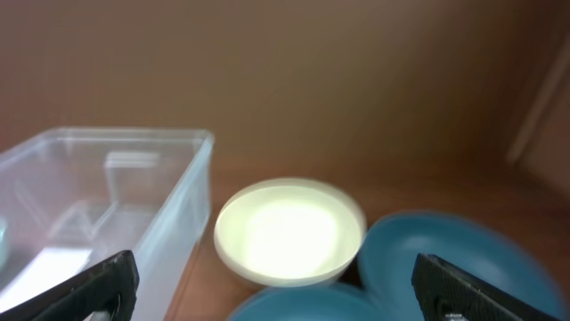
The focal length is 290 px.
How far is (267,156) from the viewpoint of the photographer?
0.666 m

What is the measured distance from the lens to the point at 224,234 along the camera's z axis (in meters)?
0.403

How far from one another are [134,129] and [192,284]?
369mm

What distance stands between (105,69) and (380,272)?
0.606m

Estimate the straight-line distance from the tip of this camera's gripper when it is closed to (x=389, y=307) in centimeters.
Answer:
29.5

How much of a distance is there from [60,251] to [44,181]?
10.9 cm

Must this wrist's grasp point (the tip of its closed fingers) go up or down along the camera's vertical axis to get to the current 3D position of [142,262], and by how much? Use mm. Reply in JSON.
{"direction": "down", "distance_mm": 51}

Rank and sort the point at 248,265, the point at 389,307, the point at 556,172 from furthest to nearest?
1. the point at 556,172
2. the point at 248,265
3. the point at 389,307

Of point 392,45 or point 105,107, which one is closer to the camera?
point 392,45

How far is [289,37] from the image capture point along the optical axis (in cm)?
54.4

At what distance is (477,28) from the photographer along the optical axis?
1.799 ft

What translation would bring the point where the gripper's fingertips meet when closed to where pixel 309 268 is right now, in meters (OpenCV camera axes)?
(0.037, 0.114, 0.297)

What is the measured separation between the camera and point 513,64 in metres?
0.584

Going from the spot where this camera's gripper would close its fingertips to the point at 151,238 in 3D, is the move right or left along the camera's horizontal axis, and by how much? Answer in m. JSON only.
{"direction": "left", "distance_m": 0.119}

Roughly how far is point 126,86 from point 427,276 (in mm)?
636

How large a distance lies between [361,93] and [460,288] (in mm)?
568

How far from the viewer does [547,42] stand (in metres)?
0.567

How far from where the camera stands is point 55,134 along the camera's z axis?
0.464m

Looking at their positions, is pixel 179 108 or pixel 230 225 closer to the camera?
pixel 230 225

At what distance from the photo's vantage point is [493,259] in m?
0.373

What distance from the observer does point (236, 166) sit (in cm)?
64.4

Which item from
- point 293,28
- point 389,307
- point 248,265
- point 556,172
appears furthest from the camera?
point 556,172

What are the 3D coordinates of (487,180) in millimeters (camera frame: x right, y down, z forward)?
(423, 44, 589)

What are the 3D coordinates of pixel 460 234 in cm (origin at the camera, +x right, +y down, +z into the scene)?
(25.0, 10.6, 40.2)

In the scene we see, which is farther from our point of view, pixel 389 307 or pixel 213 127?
pixel 213 127

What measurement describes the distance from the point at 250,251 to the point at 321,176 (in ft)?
0.794

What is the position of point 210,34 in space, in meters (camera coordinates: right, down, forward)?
(-0.134, -0.233, 0.536)
